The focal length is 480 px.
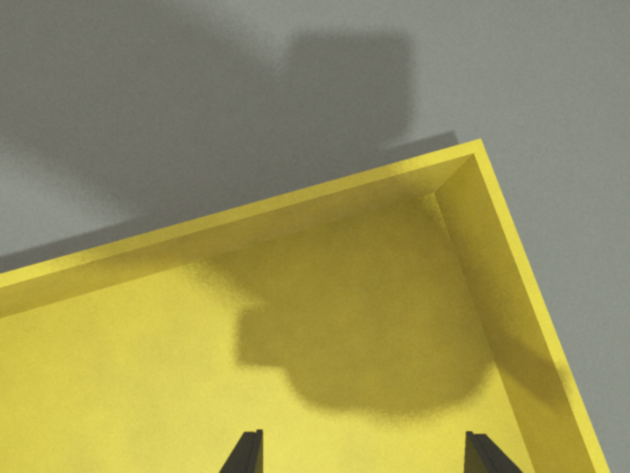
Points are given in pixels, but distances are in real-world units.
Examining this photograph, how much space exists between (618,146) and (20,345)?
1.045 ft

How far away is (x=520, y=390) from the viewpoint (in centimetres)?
21.2

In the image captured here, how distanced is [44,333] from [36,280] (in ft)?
0.192

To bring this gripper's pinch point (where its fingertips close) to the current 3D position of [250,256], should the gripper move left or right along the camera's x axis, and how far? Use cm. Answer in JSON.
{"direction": "left", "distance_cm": 4.7}

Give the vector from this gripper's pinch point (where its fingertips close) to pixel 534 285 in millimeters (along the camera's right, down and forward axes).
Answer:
(68, -49, 32)

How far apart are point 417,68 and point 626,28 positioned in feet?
0.408

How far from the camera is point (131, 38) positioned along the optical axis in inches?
10.22

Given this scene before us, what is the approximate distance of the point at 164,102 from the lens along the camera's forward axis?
0.831 feet

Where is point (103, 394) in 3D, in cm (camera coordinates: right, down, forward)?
(-9.7, 7.3, 22.1)

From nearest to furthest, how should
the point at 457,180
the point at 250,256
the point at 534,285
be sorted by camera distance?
the point at 534,285, the point at 457,180, the point at 250,256

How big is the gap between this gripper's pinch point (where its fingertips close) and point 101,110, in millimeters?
210

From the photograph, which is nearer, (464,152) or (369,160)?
(464,152)

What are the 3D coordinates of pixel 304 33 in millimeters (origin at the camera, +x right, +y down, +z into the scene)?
(-6, -112, 264)

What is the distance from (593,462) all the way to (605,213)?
0.438 ft

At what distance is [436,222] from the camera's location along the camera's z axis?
24.3 centimetres

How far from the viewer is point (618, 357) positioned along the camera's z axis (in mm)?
237

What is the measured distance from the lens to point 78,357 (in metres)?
0.224

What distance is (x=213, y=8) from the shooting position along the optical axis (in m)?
0.265

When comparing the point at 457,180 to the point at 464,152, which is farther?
the point at 457,180

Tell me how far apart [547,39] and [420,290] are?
0.529ft

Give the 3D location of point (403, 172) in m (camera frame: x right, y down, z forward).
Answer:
(0.035, -0.025, 0.189)

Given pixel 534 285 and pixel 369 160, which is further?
pixel 369 160

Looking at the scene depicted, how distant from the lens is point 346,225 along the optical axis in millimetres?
241

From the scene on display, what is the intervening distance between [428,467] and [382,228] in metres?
0.114

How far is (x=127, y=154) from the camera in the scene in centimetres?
24.7

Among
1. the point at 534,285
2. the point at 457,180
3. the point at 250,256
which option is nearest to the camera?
the point at 534,285
